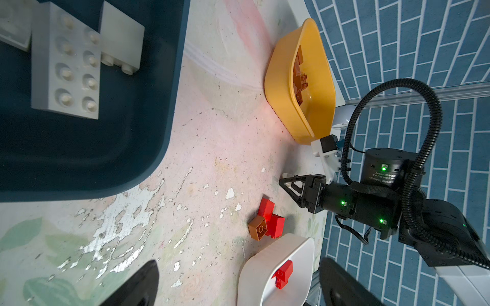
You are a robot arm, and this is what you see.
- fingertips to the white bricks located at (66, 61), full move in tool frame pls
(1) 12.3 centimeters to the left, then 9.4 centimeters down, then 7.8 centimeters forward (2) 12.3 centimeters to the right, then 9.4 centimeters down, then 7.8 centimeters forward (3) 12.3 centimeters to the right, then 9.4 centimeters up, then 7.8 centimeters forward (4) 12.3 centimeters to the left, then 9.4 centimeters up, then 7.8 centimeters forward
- 4
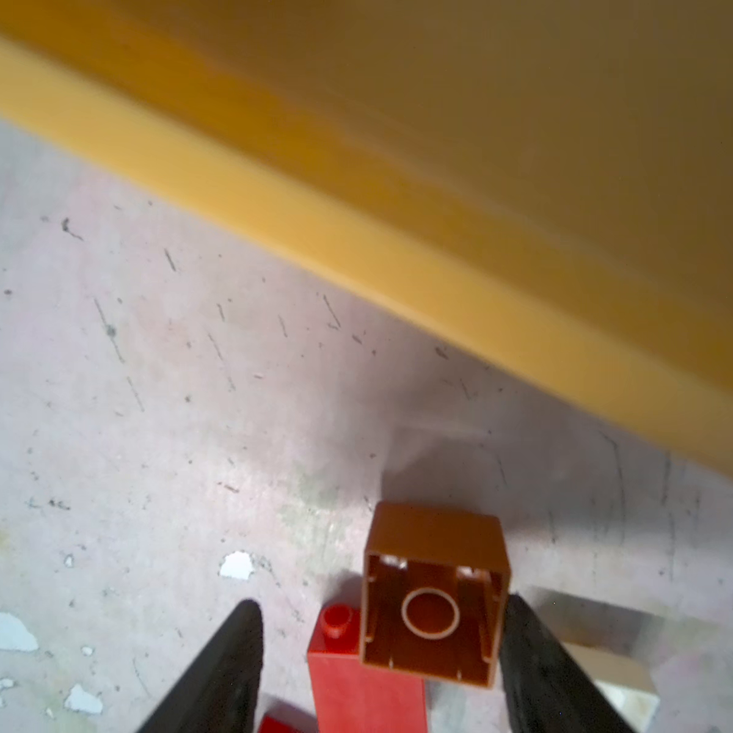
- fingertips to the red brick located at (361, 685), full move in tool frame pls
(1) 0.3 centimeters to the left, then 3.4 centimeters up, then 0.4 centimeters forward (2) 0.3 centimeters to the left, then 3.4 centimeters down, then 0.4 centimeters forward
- 2
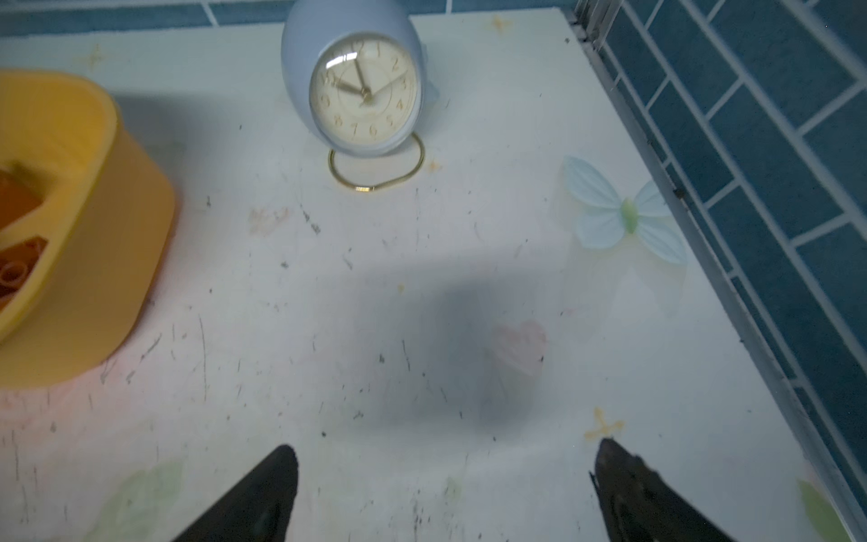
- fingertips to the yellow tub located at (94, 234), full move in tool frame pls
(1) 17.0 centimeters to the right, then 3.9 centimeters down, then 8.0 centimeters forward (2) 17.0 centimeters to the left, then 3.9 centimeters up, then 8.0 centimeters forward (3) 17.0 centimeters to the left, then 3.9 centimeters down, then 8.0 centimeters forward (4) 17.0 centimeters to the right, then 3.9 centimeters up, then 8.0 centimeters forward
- 2
